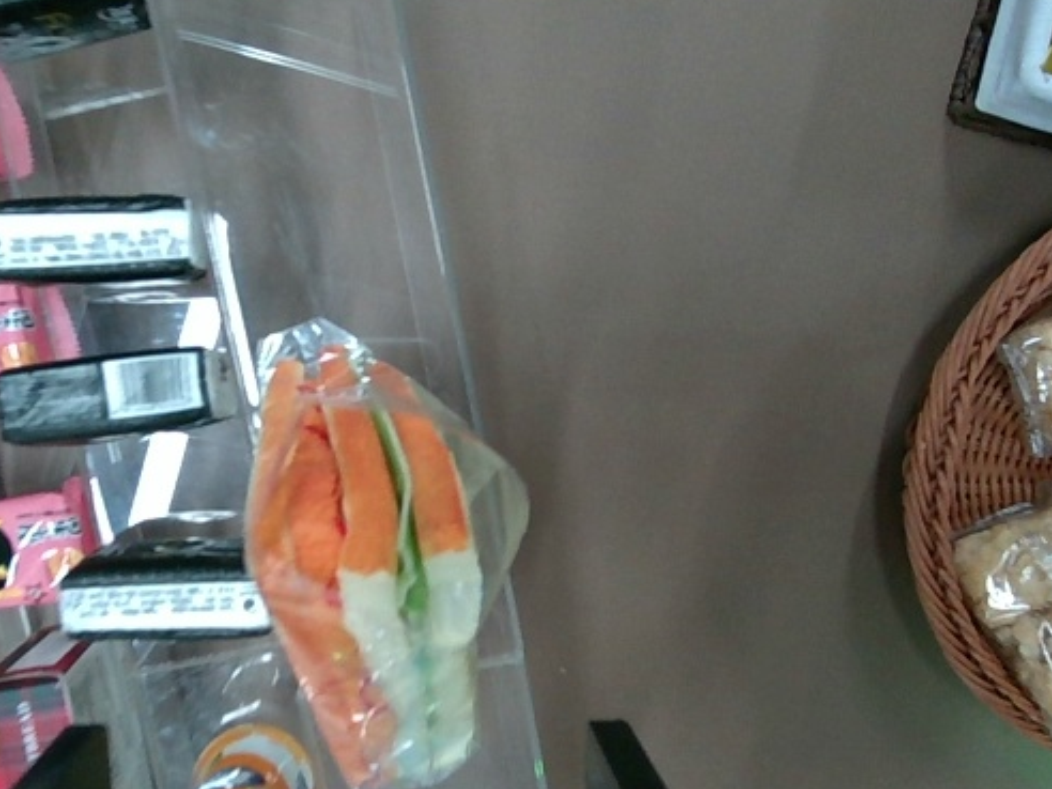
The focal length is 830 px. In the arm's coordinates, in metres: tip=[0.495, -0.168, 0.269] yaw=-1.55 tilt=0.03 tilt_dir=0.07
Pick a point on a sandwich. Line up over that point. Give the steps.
Sandwich: at (366, 586)
Going straight down, the gripper lands at: (368, 649)
Gap right in the image ≈ 0.001 m
Gap up in the image ≈ 0.021 m
Image right, in the arm's axes = (cos(yaw), sin(yaw)) = (cos(-1.55), sin(-1.55)) = (0.021, -1.000)
Image up, in the arm's axes = (-sin(yaw), cos(yaw)) = (1.000, 0.021)
Move = gap right · image right + gap up · image up = 0.001 · (0.021, -1.000) + 0.021 · (1.000, 0.021) = (0.021, -0.001) m
Goal = tip + move = (0.495, -0.168) + (0.021, -0.001) = (0.516, -0.169) m
Length of the move = √(0.021² + (-0.001)²) = 0.021 m
Lined up already (within 0.02 m)? 0.021 ≥ 0.02, so no
